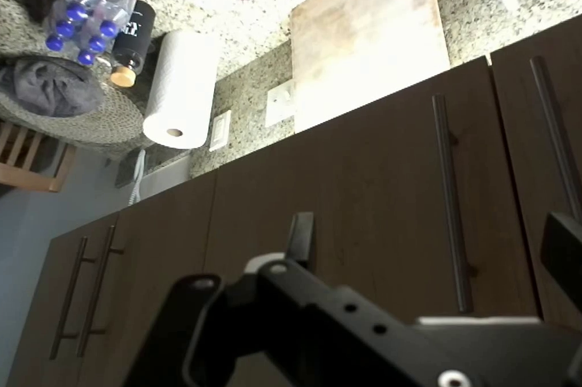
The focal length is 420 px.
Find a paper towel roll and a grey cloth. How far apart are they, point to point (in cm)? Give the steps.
Paper towel roll: at (181, 92), depth ≈ 109.2 cm
Grey cloth: at (46, 83), depth ≈ 107.6 cm
Difference across the image ≈ 34.0 cm
Depth difference = 109.2 − 107.6 = 1.6 cm
Straight-line distance = √(difference across the image² + depth difference²) = √(34.0² + 1.6²) = 34.0 cm
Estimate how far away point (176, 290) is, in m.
0.105
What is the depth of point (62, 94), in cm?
109.8
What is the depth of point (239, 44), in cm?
121.6
